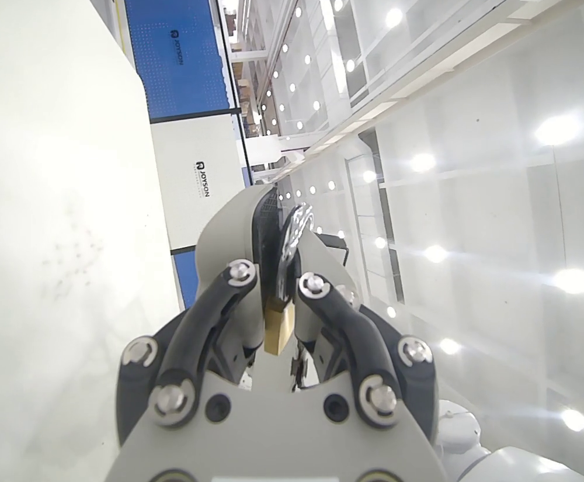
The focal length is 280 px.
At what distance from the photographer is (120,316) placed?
1.083ft

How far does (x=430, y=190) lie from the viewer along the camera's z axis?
4.842m

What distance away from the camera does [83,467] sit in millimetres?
217

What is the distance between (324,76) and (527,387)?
650.9 centimetres

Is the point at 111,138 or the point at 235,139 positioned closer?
the point at 111,138

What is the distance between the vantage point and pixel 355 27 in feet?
15.246

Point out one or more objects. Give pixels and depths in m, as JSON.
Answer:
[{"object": "padlock", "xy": [277, 330], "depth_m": 0.123}]

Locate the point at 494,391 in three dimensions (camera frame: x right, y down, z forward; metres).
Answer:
(3.340, 2.495, 4.704)

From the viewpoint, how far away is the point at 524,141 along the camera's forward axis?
3625 mm

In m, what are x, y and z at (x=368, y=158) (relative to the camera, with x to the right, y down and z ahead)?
(1.663, -1.776, 5.940)

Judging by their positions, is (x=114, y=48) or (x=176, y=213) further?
(x=176, y=213)

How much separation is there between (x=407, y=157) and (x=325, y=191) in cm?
234.8

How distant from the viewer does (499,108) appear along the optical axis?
3.739 metres

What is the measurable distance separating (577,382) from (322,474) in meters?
5.844

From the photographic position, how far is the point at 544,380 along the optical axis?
4136 millimetres

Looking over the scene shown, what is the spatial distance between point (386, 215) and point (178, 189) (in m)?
4.371

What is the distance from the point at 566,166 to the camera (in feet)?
11.142

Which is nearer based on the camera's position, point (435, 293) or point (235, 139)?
point (235, 139)
